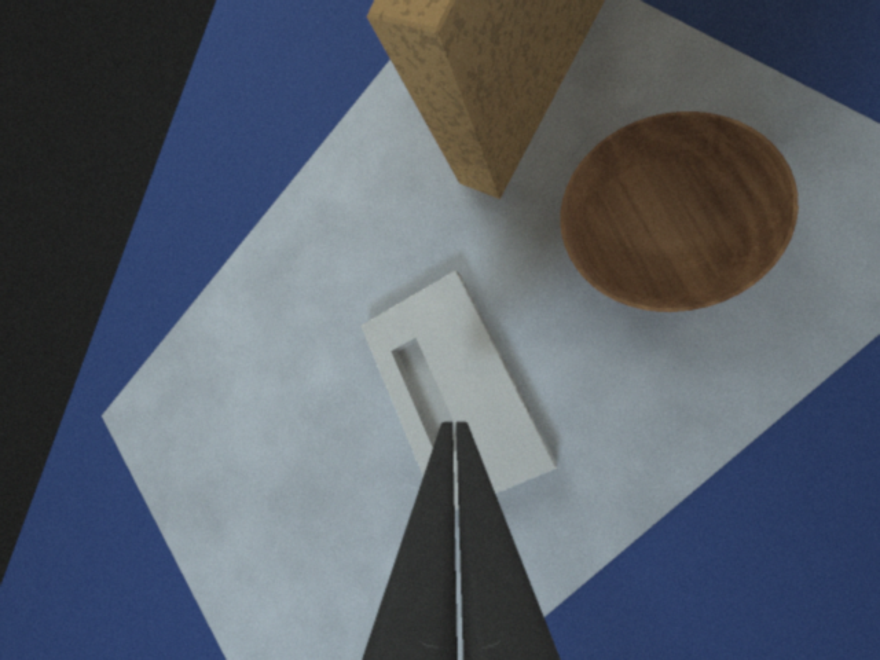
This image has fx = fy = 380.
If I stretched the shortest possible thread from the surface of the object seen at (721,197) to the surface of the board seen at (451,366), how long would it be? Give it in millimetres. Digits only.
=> 43
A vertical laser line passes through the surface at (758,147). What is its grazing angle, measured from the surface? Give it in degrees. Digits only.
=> 13
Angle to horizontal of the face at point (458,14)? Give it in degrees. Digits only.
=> 90
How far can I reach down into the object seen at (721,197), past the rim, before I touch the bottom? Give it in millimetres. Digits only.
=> 17
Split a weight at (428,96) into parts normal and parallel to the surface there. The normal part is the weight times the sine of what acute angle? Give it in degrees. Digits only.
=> 0
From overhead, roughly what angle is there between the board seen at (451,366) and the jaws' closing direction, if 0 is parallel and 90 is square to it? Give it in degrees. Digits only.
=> 65
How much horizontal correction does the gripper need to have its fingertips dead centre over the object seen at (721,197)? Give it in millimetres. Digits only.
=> 105
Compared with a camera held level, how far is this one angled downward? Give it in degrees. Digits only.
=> 70
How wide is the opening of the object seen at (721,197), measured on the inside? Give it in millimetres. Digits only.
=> 69
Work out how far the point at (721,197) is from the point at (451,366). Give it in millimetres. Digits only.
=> 121
